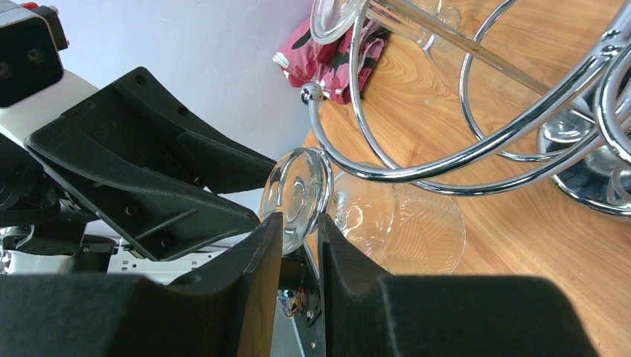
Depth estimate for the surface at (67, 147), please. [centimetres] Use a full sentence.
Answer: As far as I can tell, the surface at (67, 147) is 16.4 centimetres from the camera.
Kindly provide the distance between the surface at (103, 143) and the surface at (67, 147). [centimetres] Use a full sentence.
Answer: The surface at (103, 143) and the surface at (67, 147) are 2.4 centimetres apart.
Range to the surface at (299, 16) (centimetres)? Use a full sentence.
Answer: Measured from the camera, the surface at (299, 16) is 65.5 centimetres away.
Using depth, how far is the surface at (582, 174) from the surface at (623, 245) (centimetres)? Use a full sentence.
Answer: From the surface at (582, 174) to the surface at (623, 245) it is 6.0 centimetres.
